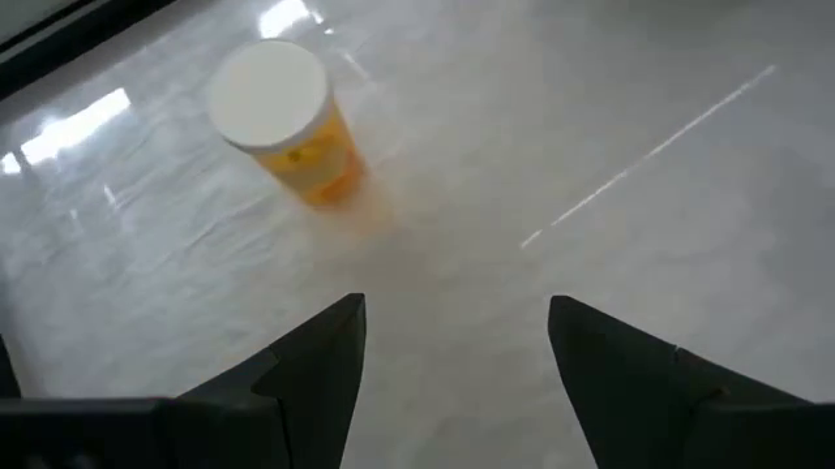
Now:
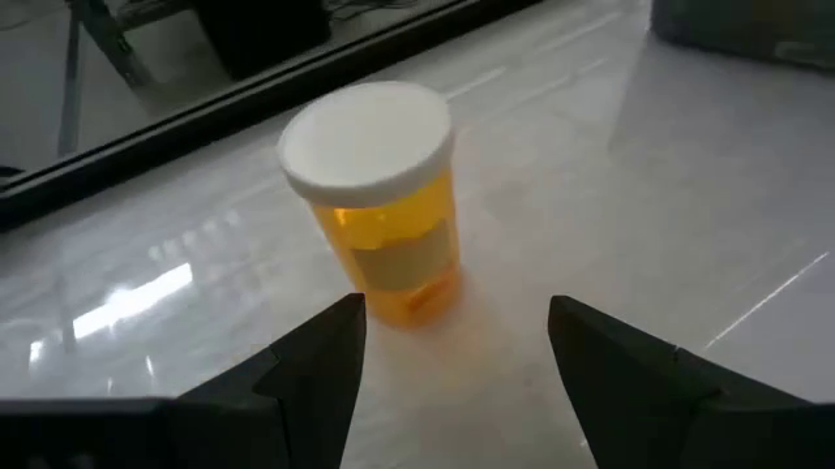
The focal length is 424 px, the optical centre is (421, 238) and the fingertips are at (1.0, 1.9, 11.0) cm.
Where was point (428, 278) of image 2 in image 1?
[335, 175]
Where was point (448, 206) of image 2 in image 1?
[343, 131]
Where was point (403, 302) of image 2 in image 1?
[318, 192]
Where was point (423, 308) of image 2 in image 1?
[333, 193]
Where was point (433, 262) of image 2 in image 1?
[336, 165]
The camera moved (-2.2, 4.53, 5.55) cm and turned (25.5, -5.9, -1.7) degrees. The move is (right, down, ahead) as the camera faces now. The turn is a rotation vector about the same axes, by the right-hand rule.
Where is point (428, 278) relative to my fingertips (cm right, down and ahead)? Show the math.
In image 1: (335, 175)
Lens distortion: small
Corrected for the turn = (335, 175) rotated by (-25.5, 5.9, 1.7) degrees = (377, 366)
Shift in y = 366 - 278 = 88 px
Pixels from centre = 366 - 238 = 128 px
Depth = (focal length * move down - pixels from centre * move ahead) / shift = (424 * 4.53 - 128 * 5.55) / 88 = (1920.72 - 710.4) / 88 = 1210.32 / 88 = 13.8 cm
Right of the camera = (x - centre x) * depth / focal length = (428 - 421) * 13.8 / 424 = 0.2 cm
Down from the camera = (y - centre y) * depth / focal length = (278 - 238) * 13.8 / 424 = 1.3 cm
Offset = (right, down, depth) - fingertips = (0.2, 1.3, 13.8) - (1.0, 1.9, 11.0) = (-0.8, -0.6, 2.8) cm
Between the fingers? no
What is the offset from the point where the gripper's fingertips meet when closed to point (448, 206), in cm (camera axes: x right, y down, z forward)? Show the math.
In image 1: (343, 131)
Lens distortion: small
Corrected for the turn = (343, 131) rotated by (-25.5, 5.9, 1.7) degrees = (389, 322)
Shift in y = 322 - 206 = 116 px
Pixels from centre = 322 - 238 = 84 px
Depth = (focal length * move down - pixels from centre * move ahead) / shift = (424 * 4.53 - 84 * 5.55) / 116 = (1920.72 - 466.2) / 116 = 1454.52 / 116 = 12.5 cm
Right of the camera = (x - centre x) * depth / focal length = (448 - 421) * 12.5 / 424 = 0.8 cm
Down from the camera = (y - centre y) * depth / focal length = (206 - 238) * 12.5 / 424 = -0.9 cm
Offset = (right, down, depth) - fingertips = (0.8, -0.9, 12.5) - (1.0, 1.9, 11.0) = (-0.2, -2.8, 1.5) cm
Between the fingers? no
